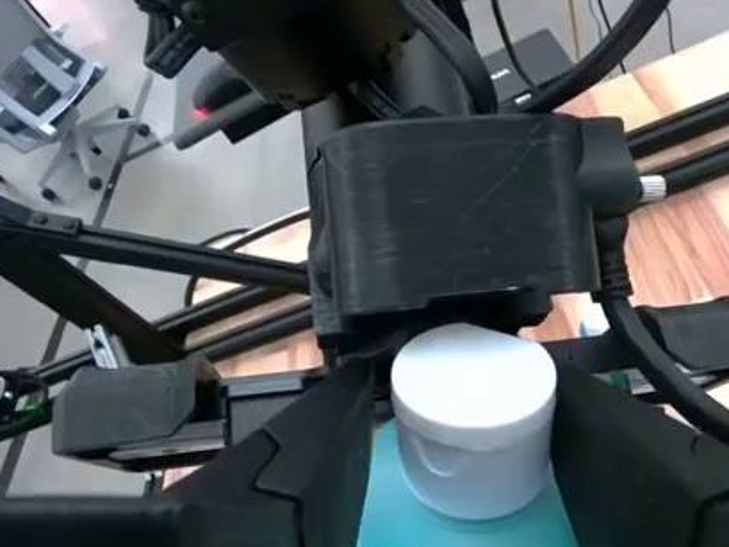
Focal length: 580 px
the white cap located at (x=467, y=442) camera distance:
9 centimeters
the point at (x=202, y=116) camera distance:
81 centimeters
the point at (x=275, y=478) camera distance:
6 centimeters
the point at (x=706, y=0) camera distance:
189 centimeters
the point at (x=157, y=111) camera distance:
333 centimeters
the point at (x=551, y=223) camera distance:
10 centimeters
